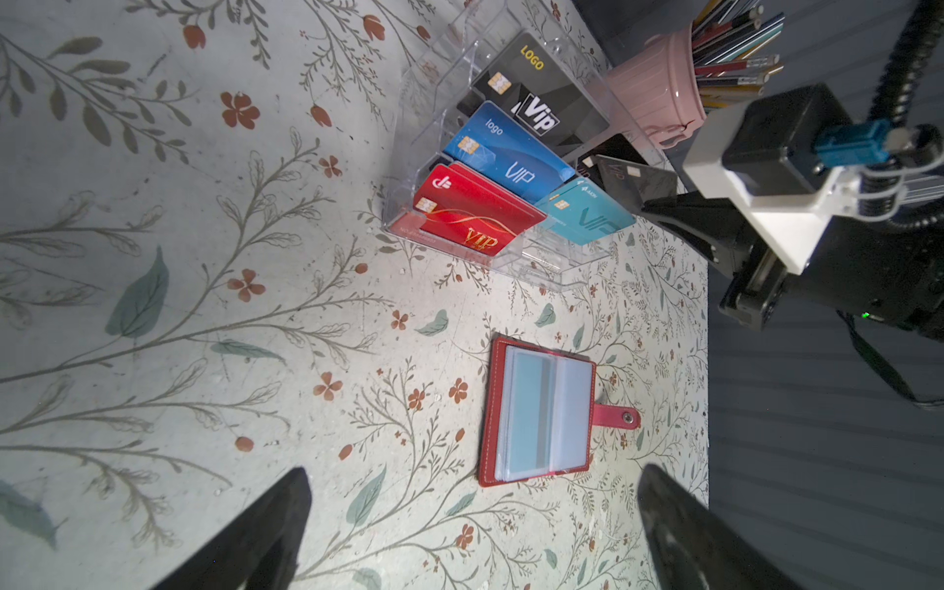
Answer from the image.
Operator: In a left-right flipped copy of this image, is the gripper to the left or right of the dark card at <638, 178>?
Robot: Right
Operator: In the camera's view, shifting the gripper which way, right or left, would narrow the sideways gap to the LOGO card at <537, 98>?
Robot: Right
